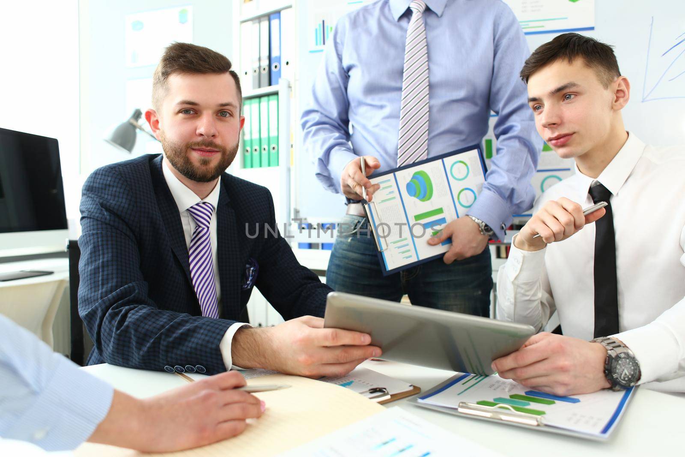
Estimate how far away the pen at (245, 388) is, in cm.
72.8
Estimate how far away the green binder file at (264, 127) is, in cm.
274.4
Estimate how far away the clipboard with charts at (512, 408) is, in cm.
69.6
